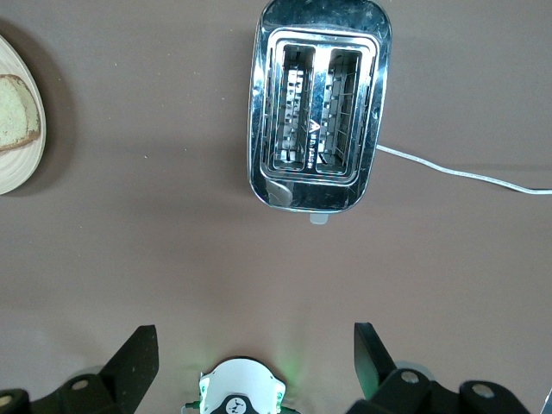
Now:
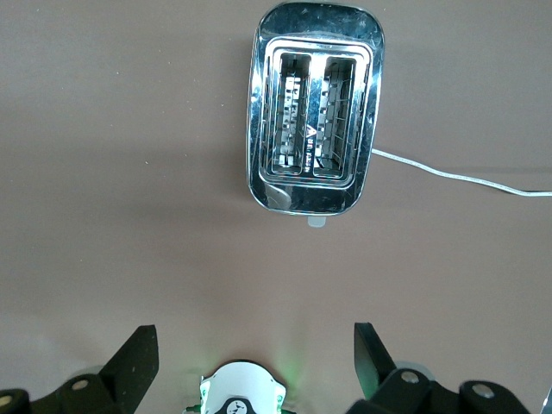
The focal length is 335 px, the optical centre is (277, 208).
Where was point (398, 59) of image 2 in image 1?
[403, 52]
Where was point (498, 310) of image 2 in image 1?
[501, 309]
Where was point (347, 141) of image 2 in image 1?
[351, 136]
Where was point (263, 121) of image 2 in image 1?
[265, 115]
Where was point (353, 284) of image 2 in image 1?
[354, 281]
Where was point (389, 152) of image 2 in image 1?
[394, 148]
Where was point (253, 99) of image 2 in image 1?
[254, 92]
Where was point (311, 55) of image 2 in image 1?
[315, 47]
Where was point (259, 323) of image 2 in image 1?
[259, 321]
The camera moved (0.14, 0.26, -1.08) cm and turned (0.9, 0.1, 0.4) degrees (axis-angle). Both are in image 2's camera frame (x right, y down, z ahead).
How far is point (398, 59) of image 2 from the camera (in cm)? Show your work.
Same point in image 1: (403, 52)
Lens distortion: small
Corrected for the turn = (403, 52) rotated by (-0.9, -0.1, -0.4) degrees = (400, 58)
Parallax in x = 400 - 398 = 2 px, too small to triangulate
Depth: about 53.7 cm
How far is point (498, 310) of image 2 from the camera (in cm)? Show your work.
Same point in image 1: (501, 309)
Lens distortion: small
Corrected for the turn = (501, 309) rotated by (-0.9, -0.1, -0.4) degrees = (502, 313)
Parallax in x = 502 - 498 = 4 px, too small to triangulate
Depth: about 67.1 cm
